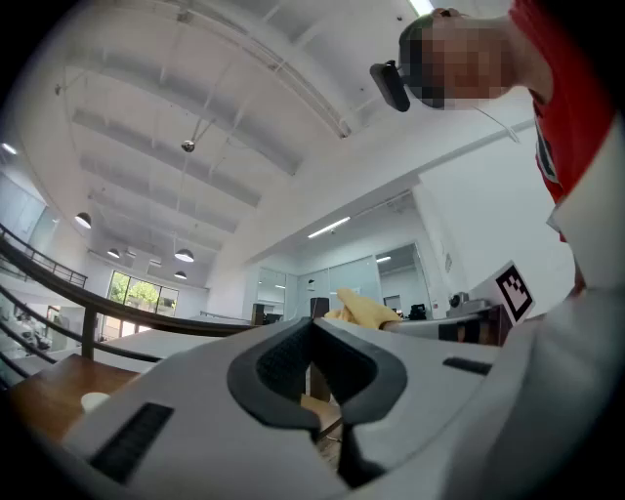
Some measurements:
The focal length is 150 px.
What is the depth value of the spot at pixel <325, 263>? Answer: 13.7 feet.
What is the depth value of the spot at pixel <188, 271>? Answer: 17.5 feet.
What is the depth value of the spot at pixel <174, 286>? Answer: 15.9 feet.
